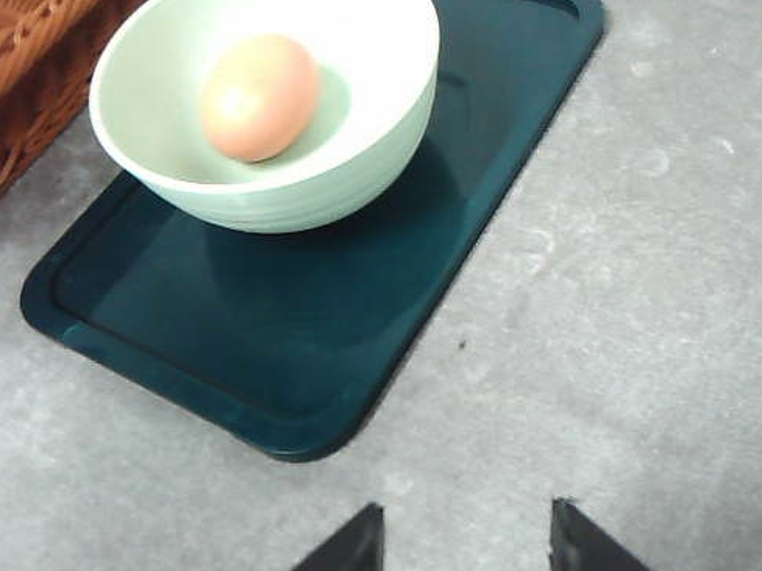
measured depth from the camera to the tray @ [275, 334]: 28.0 cm
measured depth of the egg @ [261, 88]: 29.2 cm
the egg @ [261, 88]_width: 4.6 cm
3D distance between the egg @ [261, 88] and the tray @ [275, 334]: 10.3 cm
